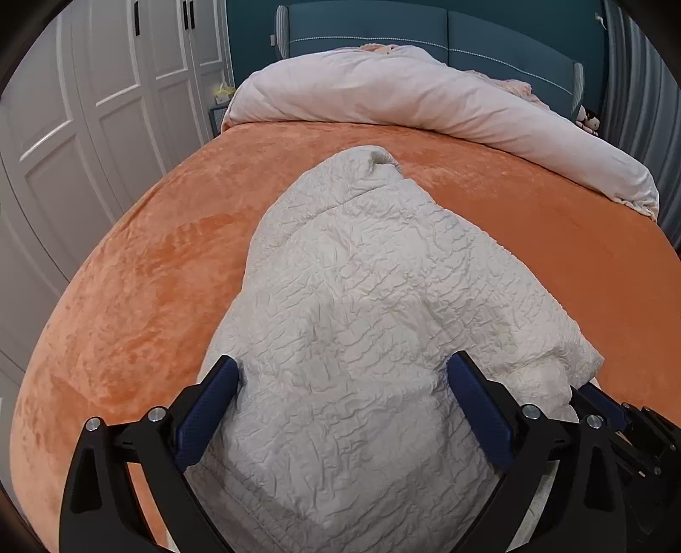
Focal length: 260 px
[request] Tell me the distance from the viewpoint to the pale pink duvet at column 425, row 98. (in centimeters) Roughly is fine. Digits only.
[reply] 54
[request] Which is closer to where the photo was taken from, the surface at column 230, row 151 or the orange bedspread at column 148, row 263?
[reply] orange bedspread at column 148, row 263
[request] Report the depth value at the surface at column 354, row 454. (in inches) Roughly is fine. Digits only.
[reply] 3
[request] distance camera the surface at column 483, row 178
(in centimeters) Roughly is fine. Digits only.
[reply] 43
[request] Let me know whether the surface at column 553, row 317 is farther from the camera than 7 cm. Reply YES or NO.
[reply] YES
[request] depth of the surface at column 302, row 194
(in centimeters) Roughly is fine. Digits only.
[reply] 16
